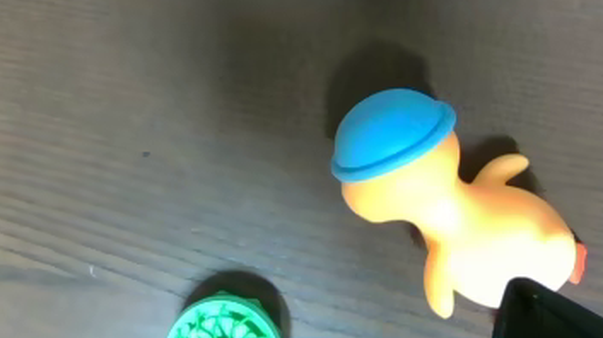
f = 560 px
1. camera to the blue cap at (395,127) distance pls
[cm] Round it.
21
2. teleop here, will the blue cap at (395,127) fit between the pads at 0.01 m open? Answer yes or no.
No
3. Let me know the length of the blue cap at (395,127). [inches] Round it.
2
